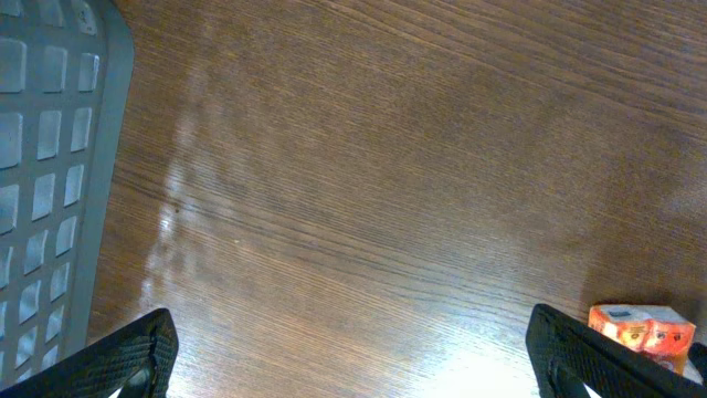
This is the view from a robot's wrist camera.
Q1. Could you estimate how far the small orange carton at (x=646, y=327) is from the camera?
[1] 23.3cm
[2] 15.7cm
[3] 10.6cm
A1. 1

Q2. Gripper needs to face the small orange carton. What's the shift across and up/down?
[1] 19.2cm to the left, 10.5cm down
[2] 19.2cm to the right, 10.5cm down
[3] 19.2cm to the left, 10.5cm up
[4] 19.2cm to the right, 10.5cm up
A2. 2

